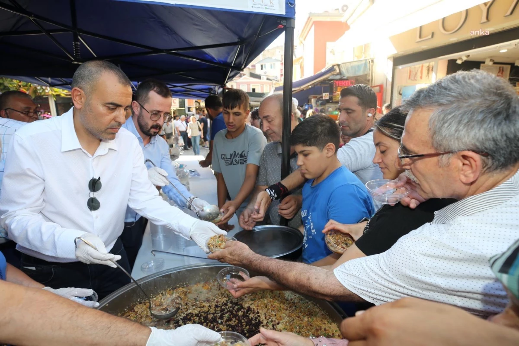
[INFO] nearer of the black trousers near (78, 273) and the metal ladle near (132, 279): the metal ladle
[INFO] greater camera distance (the large metal pan near (182, 278), the metal tray near (272, 240)): the metal tray
[INFO] the large metal pan near (182, 278) max extent: 83.5 centimeters
